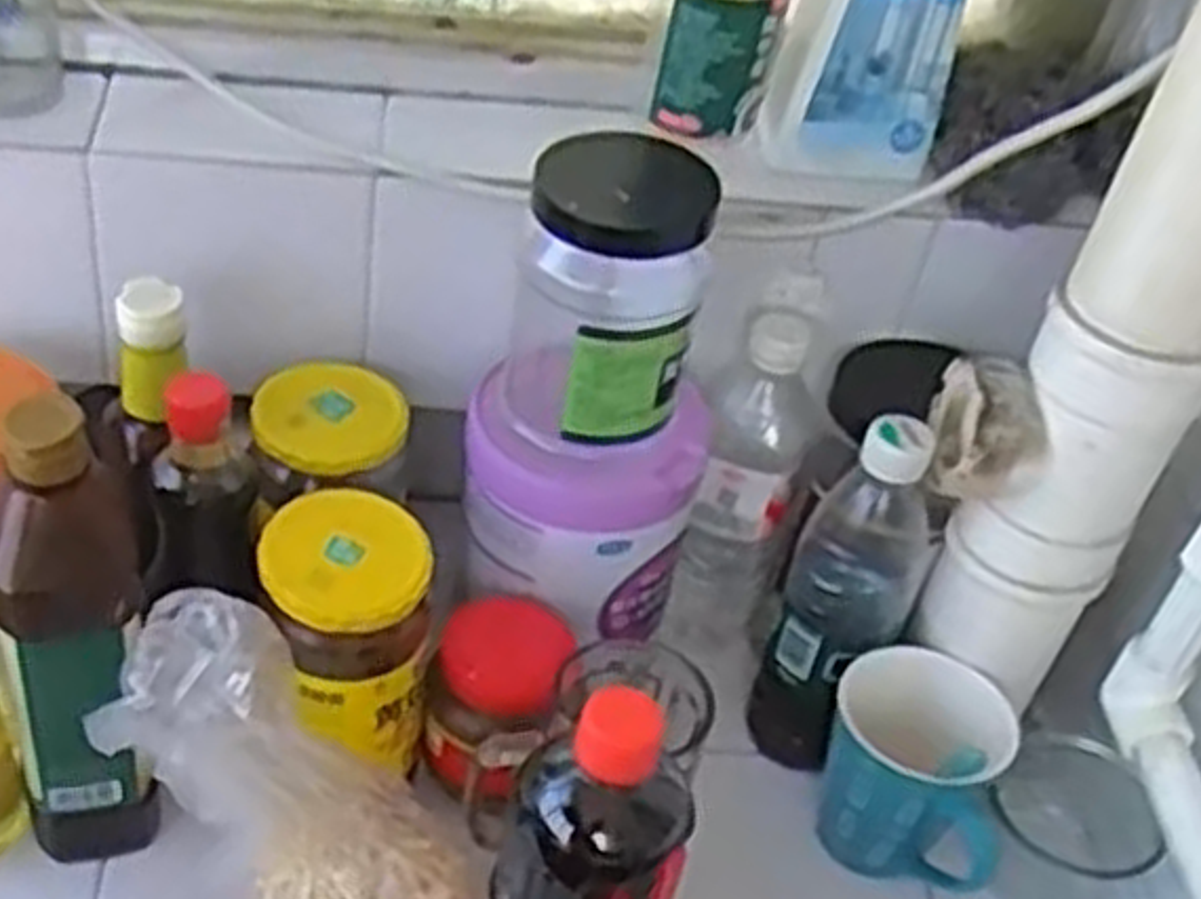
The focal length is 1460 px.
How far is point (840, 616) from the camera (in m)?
0.747
